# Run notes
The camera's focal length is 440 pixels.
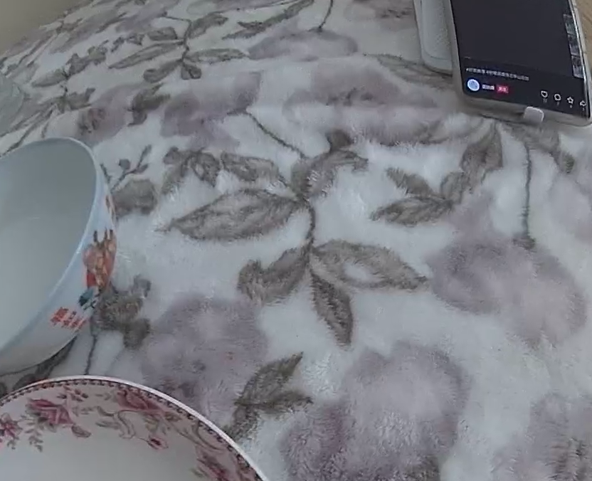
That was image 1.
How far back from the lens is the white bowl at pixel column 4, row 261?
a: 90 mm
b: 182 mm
b: 182 mm

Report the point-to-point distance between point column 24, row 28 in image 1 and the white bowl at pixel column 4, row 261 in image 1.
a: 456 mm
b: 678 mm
a: 456 mm

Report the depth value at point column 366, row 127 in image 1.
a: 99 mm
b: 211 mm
b: 211 mm

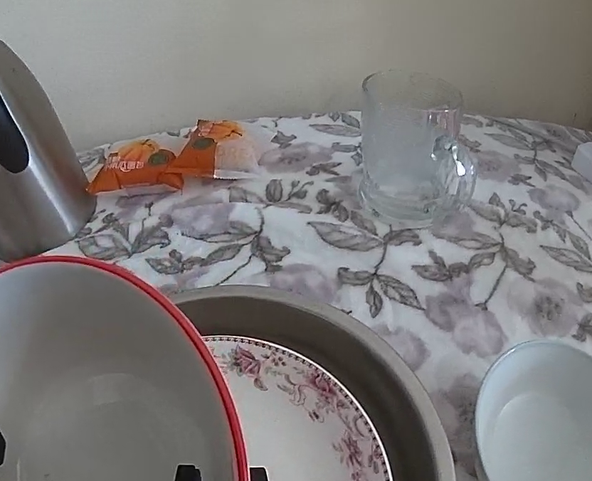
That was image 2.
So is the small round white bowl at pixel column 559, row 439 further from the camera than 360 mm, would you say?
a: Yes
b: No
b: No

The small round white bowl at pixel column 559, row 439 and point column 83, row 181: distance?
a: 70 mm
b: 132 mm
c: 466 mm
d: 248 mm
c: 466 mm

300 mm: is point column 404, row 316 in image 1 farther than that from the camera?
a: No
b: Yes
a: No

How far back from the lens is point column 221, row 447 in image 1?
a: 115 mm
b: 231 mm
a: 115 mm

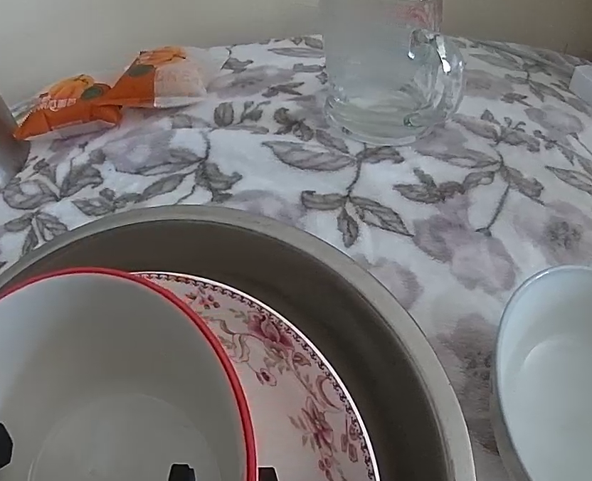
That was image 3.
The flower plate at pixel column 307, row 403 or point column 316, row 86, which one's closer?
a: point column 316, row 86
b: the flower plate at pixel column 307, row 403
b: the flower plate at pixel column 307, row 403

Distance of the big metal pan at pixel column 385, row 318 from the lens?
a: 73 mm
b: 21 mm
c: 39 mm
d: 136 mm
d: 136 mm

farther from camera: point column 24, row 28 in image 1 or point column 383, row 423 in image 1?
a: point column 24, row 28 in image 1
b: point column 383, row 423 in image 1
a: point column 24, row 28 in image 1

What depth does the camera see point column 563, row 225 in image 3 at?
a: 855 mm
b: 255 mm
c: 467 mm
b: 255 mm

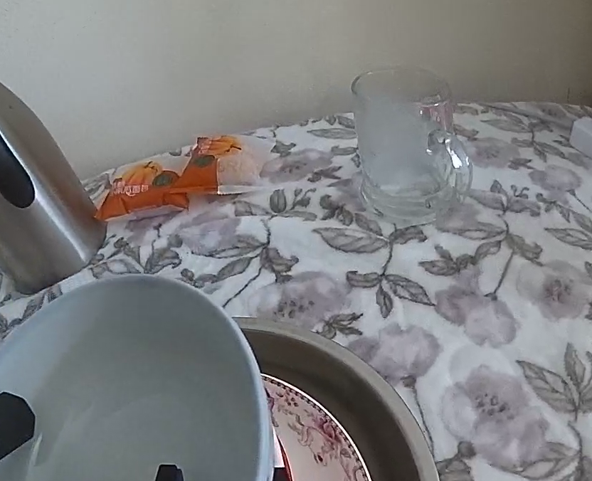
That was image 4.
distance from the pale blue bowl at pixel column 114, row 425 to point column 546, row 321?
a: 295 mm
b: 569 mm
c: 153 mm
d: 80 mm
a: 295 mm

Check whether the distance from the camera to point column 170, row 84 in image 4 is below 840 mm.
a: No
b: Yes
b: Yes

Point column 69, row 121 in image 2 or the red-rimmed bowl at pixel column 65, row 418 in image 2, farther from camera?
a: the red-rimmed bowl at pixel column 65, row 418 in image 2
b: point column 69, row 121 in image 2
b: point column 69, row 121 in image 2

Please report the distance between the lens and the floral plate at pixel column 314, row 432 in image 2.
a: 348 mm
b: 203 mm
b: 203 mm

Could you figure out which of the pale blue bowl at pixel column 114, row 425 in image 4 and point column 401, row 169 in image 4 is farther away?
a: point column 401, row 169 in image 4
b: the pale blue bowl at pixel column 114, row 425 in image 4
a: point column 401, row 169 in image 4

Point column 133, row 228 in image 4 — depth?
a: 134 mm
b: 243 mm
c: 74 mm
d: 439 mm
d: 439 mm

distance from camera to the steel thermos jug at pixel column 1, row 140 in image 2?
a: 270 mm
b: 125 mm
a: 270 mm

